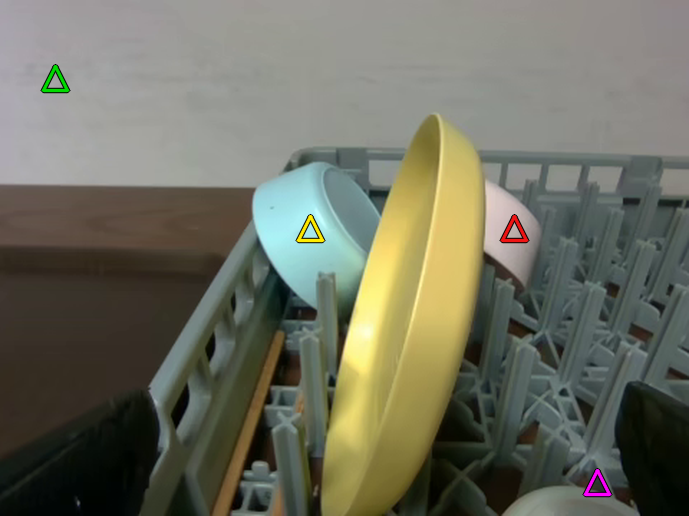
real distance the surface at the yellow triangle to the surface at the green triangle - 460 millimeters.
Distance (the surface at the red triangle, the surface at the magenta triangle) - 160 millimeters.
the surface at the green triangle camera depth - 570 millimeters.
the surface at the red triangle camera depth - 313 millimeters.
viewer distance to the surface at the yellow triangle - 302 millimeters.
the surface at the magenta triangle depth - 242 millimeters.
